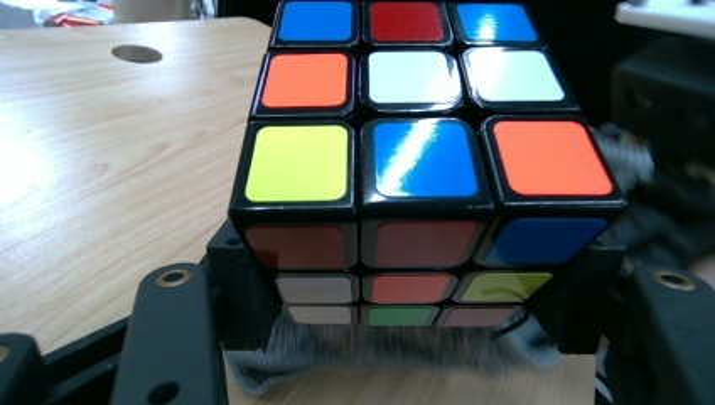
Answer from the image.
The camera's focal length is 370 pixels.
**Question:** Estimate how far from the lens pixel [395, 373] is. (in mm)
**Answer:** 201 millimeters

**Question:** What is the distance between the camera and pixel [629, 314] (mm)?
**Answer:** 67 millimeters

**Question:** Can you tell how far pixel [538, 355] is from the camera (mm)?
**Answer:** 227 millimeters

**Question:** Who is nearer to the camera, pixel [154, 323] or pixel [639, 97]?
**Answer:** Pixel [154, 323]

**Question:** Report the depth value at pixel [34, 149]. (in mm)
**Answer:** 253 millimeters

